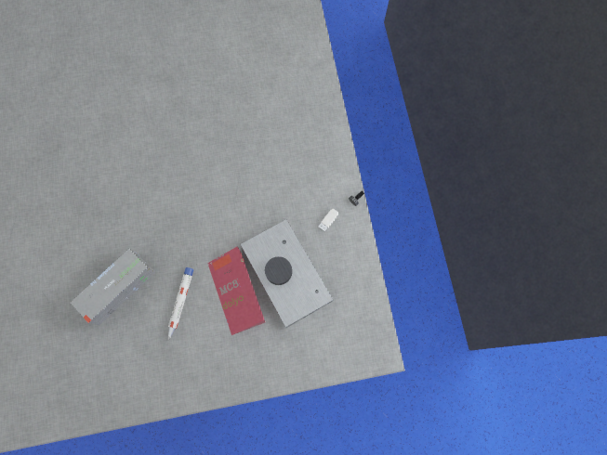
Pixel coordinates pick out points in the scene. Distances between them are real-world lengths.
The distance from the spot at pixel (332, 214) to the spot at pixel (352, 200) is 4.3 centimetres.
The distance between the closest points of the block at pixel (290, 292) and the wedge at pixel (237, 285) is 0.5 centimetres.
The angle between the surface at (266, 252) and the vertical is 90°.
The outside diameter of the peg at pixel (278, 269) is 4.4 centimetres.
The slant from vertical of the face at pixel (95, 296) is 90°.
